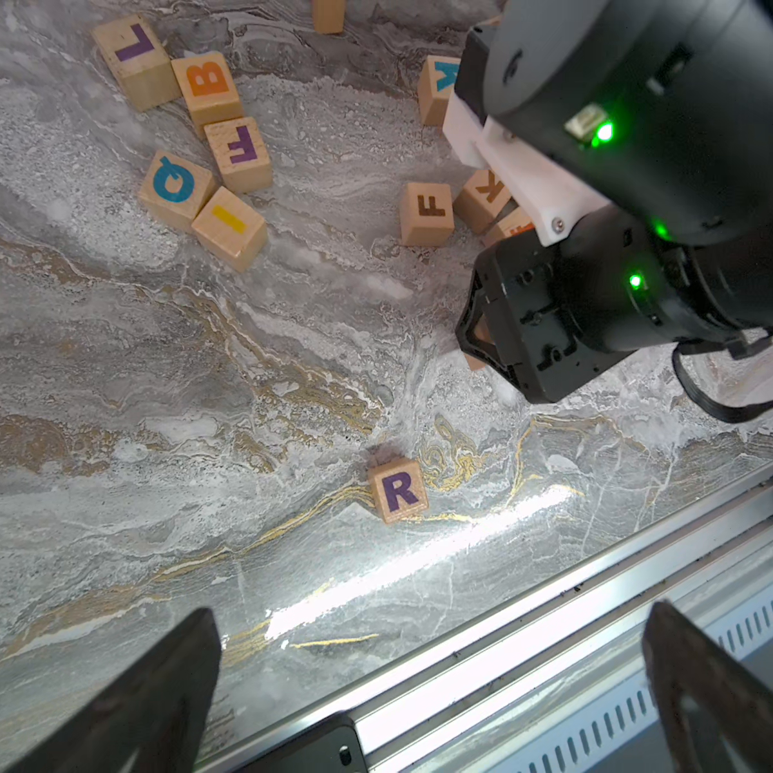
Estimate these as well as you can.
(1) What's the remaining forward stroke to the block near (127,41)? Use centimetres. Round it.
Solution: 23 centimetres ahead.
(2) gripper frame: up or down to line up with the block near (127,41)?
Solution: It's up.
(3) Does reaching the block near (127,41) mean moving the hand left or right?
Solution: That's left.
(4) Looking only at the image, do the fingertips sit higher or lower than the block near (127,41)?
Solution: In the image, the fingertips appear lower than the block near (127,41).
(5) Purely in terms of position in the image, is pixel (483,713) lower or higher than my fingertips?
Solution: Pixel (483,713) is lower in the image.
